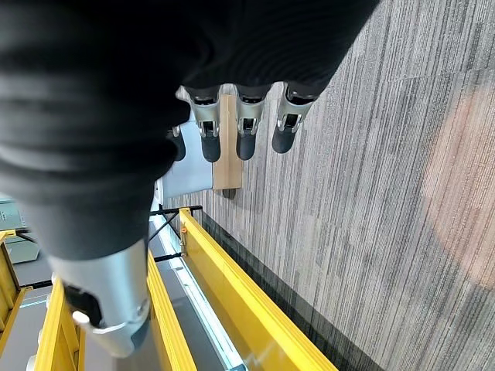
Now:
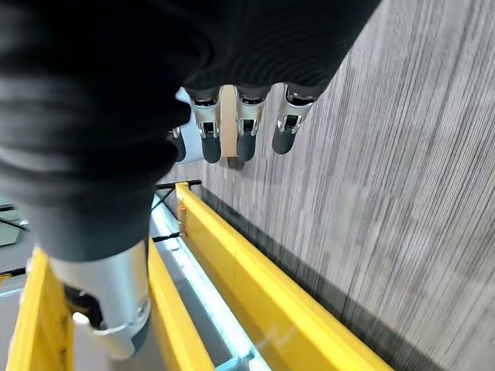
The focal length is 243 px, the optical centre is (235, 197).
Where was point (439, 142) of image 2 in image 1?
[361, 188]
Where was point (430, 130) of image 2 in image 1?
[355, 179]
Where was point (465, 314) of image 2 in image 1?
[391, 321]
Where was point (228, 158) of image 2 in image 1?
[223, 190]
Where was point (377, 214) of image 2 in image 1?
[328, 240]
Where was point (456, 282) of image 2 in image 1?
[383, 295]
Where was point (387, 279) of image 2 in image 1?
[338, 293]
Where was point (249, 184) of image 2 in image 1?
[239, 211]
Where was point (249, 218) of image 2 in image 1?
[240, 241]
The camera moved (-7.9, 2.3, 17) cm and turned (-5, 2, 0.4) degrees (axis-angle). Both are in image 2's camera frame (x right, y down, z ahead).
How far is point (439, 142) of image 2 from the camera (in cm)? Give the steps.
Same point in image 1: (361, 188)
Lens distortion: small
Corrected for the turn = (361, 188) rotated by (5, -2, -0.4) degrees = (351, 166)
Disparity in x = 351 - 439 = -88 px
Pixels from centre = 351 - 235 = 116 px
Depth = (focal length * move right - pixels from centre * move ahead) / disparity = (243 * (-7.9) - 116 * 17) / (-88) = (-1919.7 - 1972) / (-88) = -3891.7 / (-88) = 44.2 cm
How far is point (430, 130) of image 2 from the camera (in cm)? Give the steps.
Same point in image 1: (355, 179)
Lens distortion: small
Corrected for the turn = (355, 179) rotated by (5, -2, -0.4) degrees = (346, 157)
Disparity in x = 346 - 430 = -84 px
Pixels from centre = 346 - 235 = 111 px
Depth = (focal length * move right - pixels from centre * move ahead) / disparity = (243 * (-7.9) - 111 * 17) / (-84) = (-1919.7 - 1887) / (-84) = -3806.7 / (-84) = 45.3 cm
